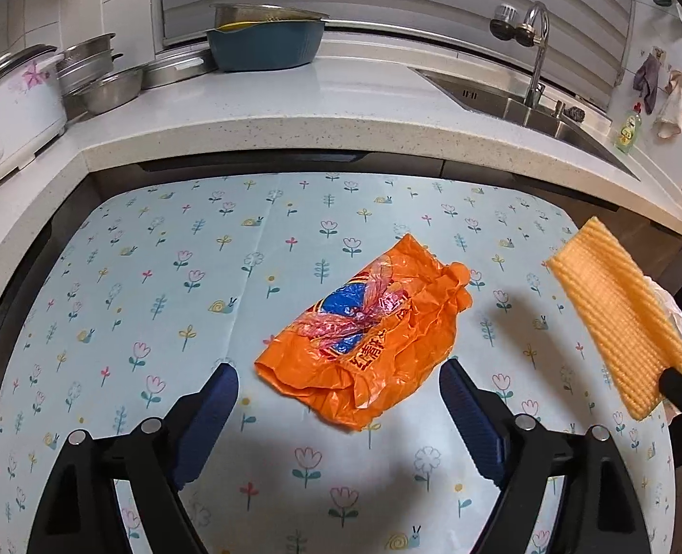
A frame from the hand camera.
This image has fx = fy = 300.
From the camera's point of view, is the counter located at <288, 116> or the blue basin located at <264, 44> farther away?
the blue basin
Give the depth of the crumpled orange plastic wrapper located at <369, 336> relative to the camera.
0.17m
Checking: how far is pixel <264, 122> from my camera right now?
0.29m
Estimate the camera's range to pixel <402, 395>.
0.16m
